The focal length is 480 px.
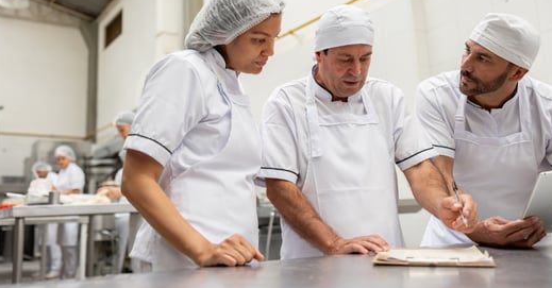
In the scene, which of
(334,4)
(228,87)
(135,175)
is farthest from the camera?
(334,4)

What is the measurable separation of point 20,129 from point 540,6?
8.02 m

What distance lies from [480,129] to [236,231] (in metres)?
0.94

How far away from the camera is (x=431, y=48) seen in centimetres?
300

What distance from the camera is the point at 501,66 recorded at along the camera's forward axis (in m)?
1.51

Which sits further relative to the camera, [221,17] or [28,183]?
[28,183]

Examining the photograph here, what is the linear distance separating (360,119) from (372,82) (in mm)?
167

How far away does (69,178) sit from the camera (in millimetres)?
5301

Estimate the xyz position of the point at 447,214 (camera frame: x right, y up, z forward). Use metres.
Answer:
(0.43, -0.18, 1.22)

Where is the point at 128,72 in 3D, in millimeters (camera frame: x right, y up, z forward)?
(-2239, 1079, 7182)

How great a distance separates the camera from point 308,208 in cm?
129

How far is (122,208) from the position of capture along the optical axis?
8.46 ft

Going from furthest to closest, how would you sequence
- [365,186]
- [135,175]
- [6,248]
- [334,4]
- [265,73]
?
[6,248], [265,73], [334,4], [365,186], [135,175]

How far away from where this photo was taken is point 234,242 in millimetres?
877

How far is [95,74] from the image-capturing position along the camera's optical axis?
8617 mm

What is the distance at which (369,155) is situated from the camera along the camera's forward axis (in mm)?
1362

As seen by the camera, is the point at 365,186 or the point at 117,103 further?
the point at 117,103

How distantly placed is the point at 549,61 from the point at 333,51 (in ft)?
5.06

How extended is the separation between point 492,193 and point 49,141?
7525 mm

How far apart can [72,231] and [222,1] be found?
13.6 feet

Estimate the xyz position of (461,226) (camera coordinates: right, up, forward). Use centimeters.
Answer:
(45, -20, 117)

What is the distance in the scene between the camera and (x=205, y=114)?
0.99m
